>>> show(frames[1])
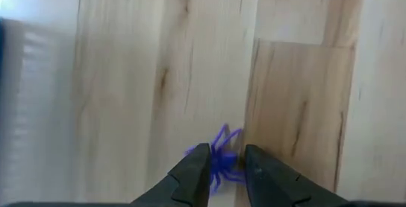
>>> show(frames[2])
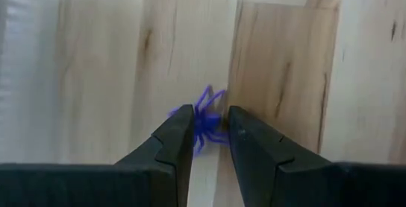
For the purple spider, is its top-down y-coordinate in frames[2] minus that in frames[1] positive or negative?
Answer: Negative.
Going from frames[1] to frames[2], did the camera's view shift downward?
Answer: Yes.
